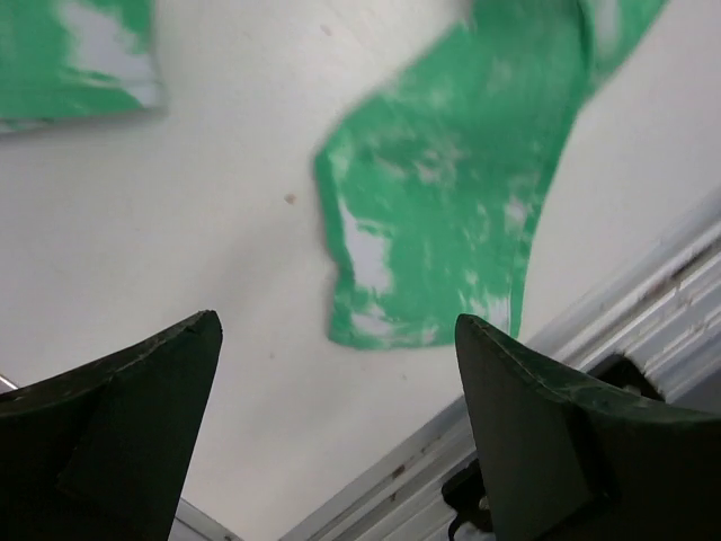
Please tell me the depth of the spot at pixel (512, 54) as seen from the camera. A rough figure will do. Spell it out. Answer: twenty-eight centimetres
Is it the case that the spot at pixel (614, 62) is closer to the camera than the spot at pixel (61, 363)? (yes/no) Answer: yes
Give me the direct distance from the spot at pixel (614, 62) to the spot at pixel (263, 25). A rough figure will do. Spell it out. Answer: twenty-two centimetres
Say the depth of the spot at pixel (611, 177). A rough figure will do. Spell it out. Answer: thirty-one centimetres
camera to the spot at pixel (263, 25) distance pls
A rough figure will do. Spell it out. Answer: twenty-seven centimetres
The spot at pixel (25, 36) is less than 39 centimetres from camera, true? (yes/no) Answer: yes
